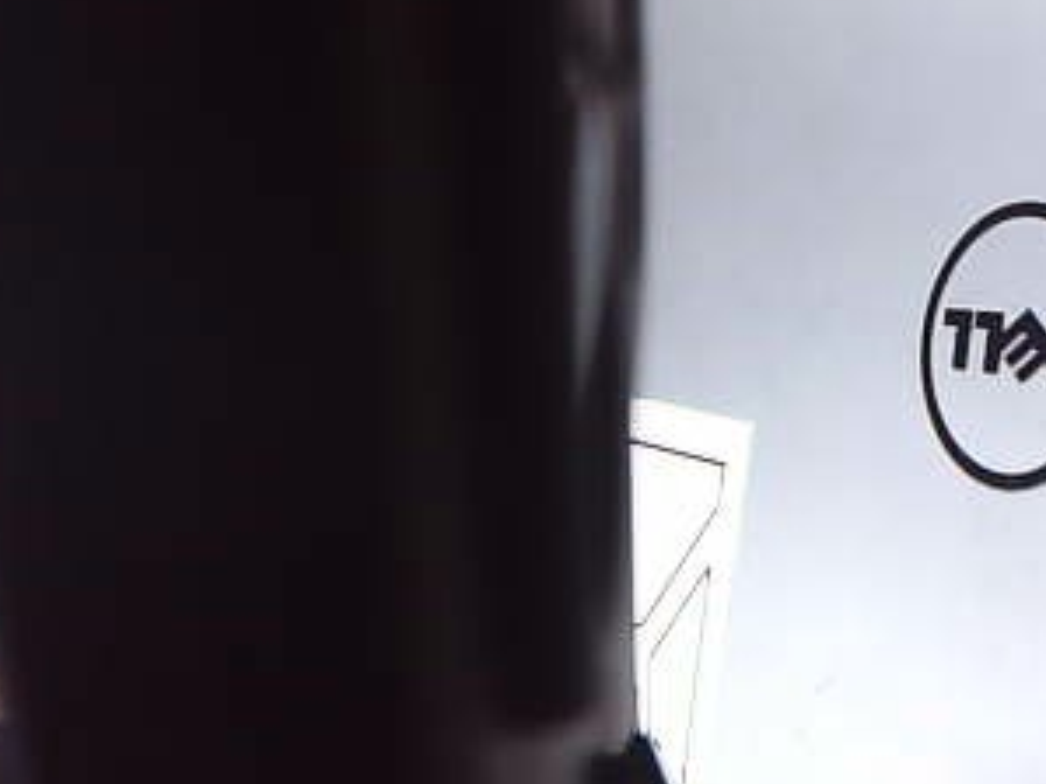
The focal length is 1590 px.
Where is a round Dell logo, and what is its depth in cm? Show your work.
Position in the image: (1019, 316)
Opposite edges: (1019, 204), (1019, 488)
Apparent size = 488 - 204 = 284 px
Real size: about 3.9 cm
Distance from the camera = focal length * real size / apparent size = 1590 * 3.9 / 284 = 21.8 cm
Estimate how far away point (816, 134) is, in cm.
27.2
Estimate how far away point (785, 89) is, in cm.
28.4
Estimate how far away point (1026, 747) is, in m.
0.21
